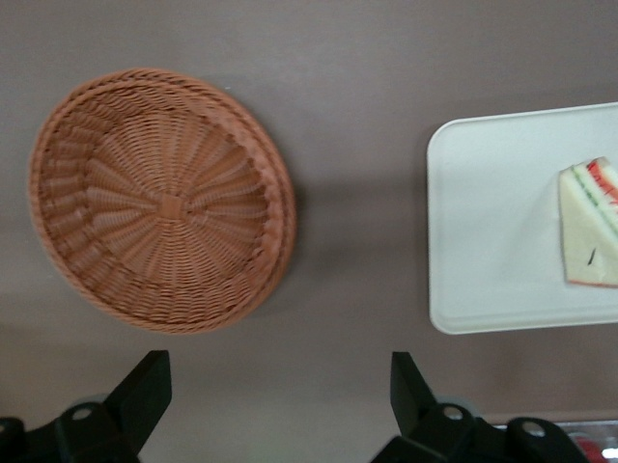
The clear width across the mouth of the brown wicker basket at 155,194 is 27.3 cm.
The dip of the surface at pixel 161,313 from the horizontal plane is 56°.
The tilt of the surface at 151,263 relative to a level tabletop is 4°.
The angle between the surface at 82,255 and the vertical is 32°.
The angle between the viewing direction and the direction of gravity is 17°.
